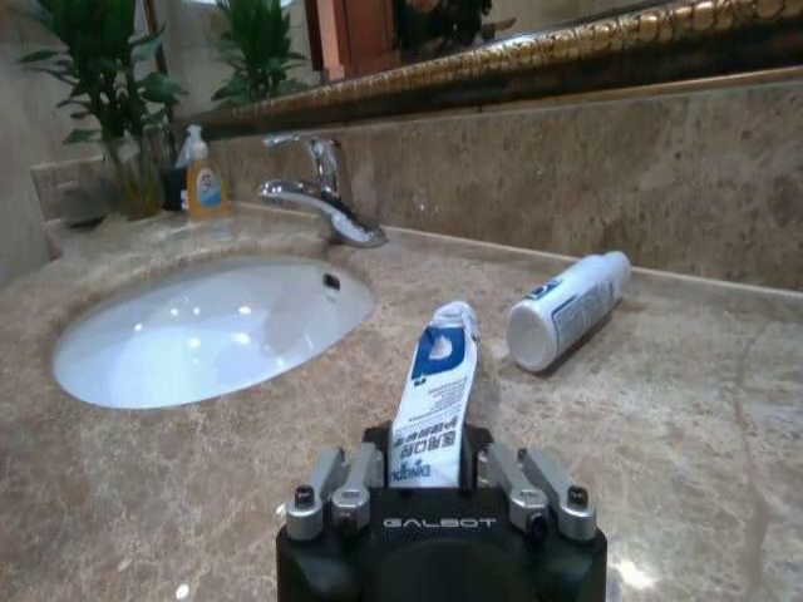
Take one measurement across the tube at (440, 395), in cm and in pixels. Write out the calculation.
Physical span: about 3.4 cm
Edge pixels: (405, 390), (466, 400)
Span in the image = sqrt((466 - 405)^2 + (400 - 390)^2) = 62 px
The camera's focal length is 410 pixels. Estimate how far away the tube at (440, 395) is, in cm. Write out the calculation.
Distance = focal length * physical span / span in the image = 410 * 3.4 / 62 = 22.5 cm
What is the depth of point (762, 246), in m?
0.334
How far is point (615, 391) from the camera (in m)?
0.256
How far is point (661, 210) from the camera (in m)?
0.381
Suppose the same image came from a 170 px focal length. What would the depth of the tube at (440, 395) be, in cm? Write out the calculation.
Distance = focal length * physical span / span in the image = 170 * 3.4 / 62 = 9.3 cm
